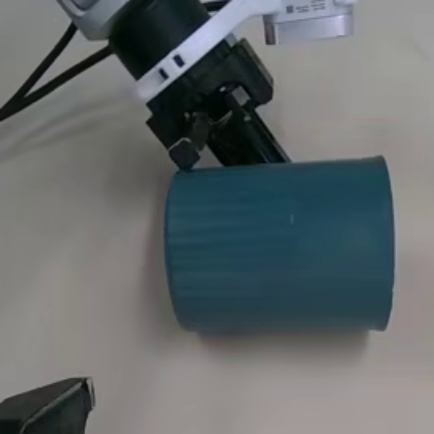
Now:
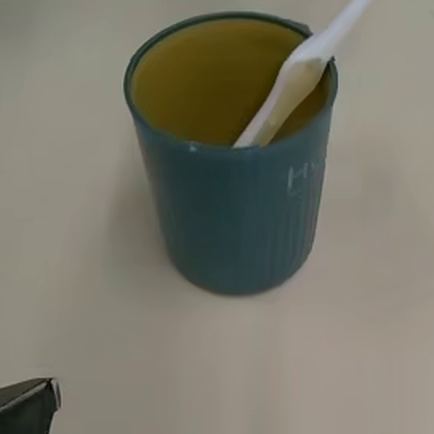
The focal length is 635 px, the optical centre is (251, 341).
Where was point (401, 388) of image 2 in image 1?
out of view
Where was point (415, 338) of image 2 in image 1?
out of view
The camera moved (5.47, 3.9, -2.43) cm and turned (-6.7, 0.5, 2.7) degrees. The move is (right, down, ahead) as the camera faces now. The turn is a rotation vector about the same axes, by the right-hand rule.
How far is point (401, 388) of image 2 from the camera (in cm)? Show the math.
Same point in image 1: out of view, so can't triangulate
Depth ≈ 28.3 cm
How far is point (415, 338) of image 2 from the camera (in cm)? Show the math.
Same point in image 1: out of view, so can't triangulate
Depth ≈ 29.5 cm
